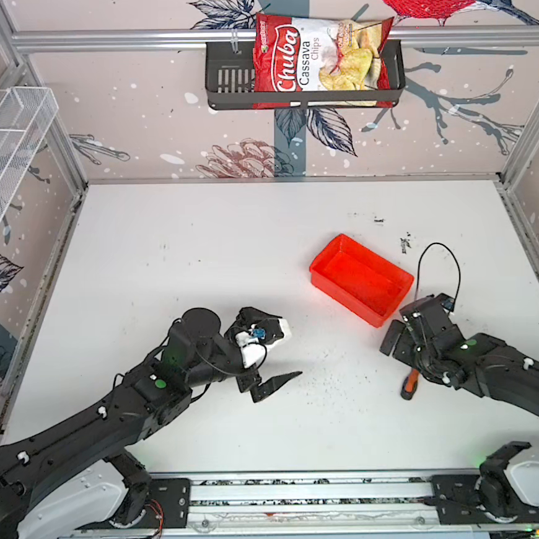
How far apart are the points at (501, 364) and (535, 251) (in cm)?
67.9
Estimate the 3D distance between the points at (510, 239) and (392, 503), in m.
0.676
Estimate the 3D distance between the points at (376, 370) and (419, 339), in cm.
20.7
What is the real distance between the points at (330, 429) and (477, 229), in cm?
61.6
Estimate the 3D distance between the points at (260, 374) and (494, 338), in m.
0.351
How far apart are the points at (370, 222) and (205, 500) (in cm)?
70.1
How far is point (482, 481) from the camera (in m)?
0.672
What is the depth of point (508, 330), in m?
0.954
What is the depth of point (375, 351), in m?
0.923
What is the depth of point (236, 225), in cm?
113.2
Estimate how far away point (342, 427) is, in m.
0.838
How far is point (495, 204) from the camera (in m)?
1.197
